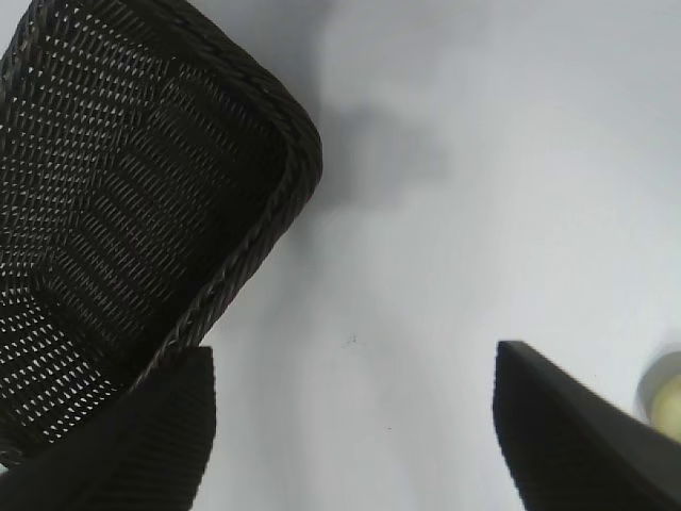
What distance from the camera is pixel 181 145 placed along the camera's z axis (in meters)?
0.364

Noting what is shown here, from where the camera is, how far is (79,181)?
0.366 m

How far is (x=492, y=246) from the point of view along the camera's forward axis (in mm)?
318

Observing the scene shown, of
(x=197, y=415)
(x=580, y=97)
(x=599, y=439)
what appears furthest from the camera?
(x=580, y=97)

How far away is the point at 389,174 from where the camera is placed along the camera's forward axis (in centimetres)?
33.1

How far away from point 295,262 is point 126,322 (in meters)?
0.136

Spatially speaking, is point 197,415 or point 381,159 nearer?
point 197,415

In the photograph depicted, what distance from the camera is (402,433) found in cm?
34.0

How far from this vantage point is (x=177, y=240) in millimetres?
375

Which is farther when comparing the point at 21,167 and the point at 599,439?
the point at 21,167

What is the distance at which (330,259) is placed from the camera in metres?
0.346

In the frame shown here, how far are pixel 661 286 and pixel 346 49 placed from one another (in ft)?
0.727

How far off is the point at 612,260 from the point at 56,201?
34.2 centimetres

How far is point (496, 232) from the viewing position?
0.317 metres

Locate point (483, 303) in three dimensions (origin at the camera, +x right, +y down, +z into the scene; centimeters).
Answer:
(8.0, 3.3, 32.1)

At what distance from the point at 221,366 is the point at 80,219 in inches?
5.57

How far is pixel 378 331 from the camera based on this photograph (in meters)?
0.340

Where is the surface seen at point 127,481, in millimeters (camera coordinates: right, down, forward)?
(-32, 34, 81)

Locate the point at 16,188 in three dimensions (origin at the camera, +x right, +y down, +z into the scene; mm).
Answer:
(-201, -36, 338)

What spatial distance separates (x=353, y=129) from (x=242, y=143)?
7.4 centimetres

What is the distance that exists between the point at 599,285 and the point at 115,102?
312 millimetres

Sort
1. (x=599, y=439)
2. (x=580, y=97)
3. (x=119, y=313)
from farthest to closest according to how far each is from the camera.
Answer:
(x=119, y=313), (x=580, y=97), (x=599, y=439)
